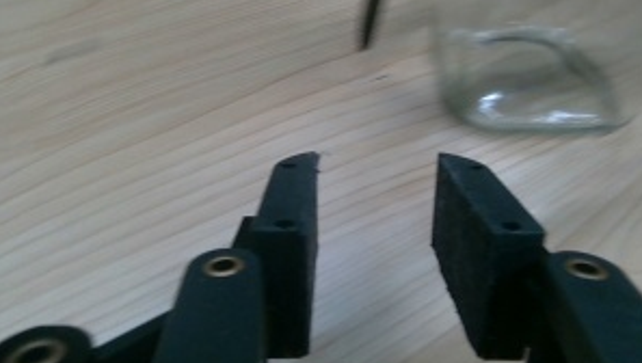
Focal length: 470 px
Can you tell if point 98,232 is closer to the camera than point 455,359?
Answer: no
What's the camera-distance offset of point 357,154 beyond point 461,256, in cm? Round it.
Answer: 8 cm
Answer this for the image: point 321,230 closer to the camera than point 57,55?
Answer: yes
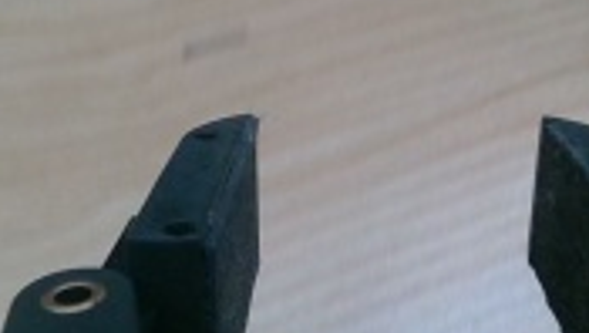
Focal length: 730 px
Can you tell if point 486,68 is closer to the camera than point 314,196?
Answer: no
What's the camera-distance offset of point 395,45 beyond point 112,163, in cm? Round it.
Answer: 3 cm
